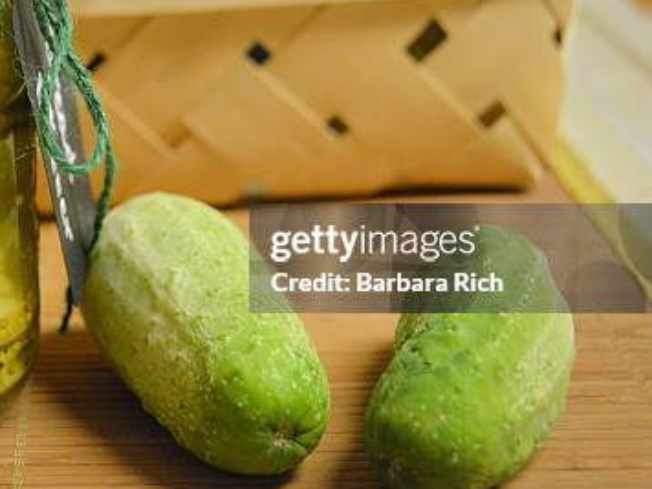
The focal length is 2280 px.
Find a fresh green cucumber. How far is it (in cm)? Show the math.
Position in the image: (204, 337)
Endpoints: (112, 213), (292, 466)
Apparent size = sqrt((292 - 112)**2 + (466 - 213)**2) = 310 px
Physical size ~ 7.3 cm
Depth = focal length * physical size / apparent size = 2280 * 7.3 / 310 = 53.7 cm
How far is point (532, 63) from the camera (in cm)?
70.2
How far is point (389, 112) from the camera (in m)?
0.694
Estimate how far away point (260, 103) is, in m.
0.682
